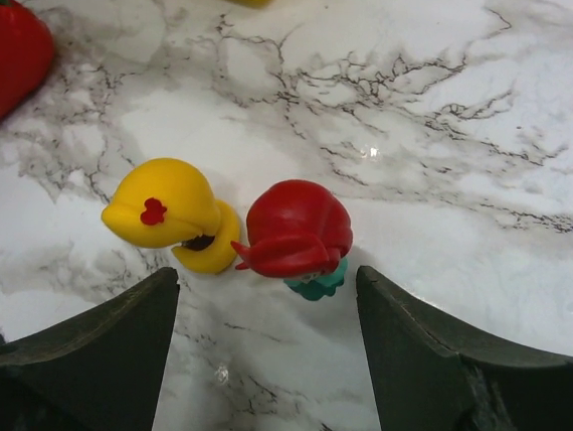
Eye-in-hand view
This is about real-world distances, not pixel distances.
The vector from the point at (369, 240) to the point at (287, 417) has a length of 74 mm.
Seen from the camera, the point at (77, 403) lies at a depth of 75 mm.
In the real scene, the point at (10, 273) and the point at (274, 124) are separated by 171 mm, point to point.
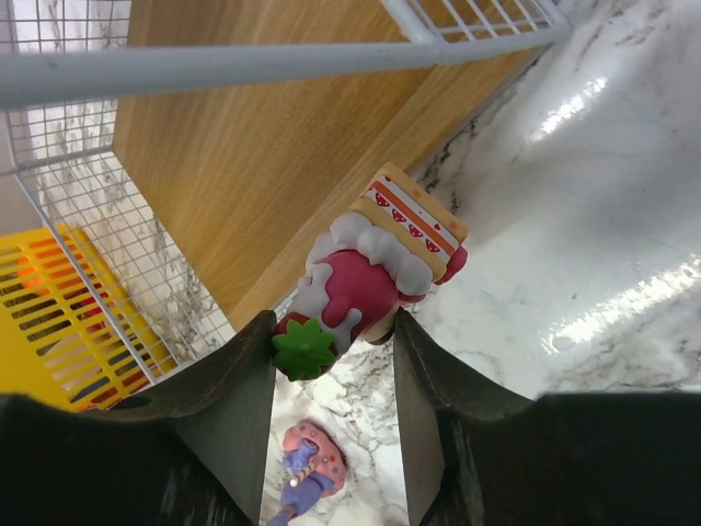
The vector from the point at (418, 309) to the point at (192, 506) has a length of 178 mm.
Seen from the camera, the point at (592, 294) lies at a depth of 163 mm.
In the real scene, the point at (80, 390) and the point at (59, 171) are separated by 252 mm, point to point.
